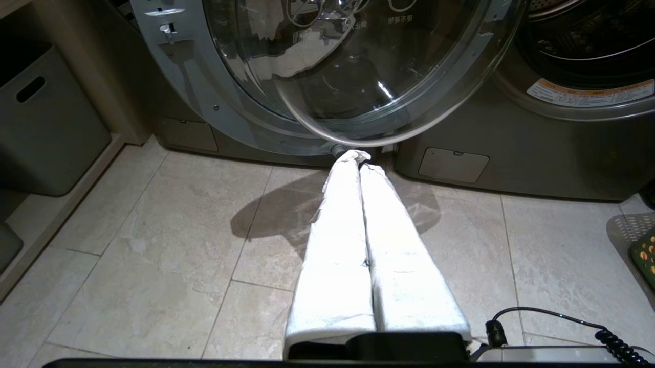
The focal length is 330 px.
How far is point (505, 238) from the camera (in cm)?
89.1
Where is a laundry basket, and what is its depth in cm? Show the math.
Pixel: (55, 137)
Opposite edges: (55, 48), (55, 196)
Size in pixels = 196 − 48 = 148 px
Real size ≈ 37.8 cm
Distance = focal length × real size ÷ size in pixels = 330 × 37.8 ÷ 148 = 84.3 cm
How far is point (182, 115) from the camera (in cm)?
93.1
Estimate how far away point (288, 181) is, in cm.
101.0
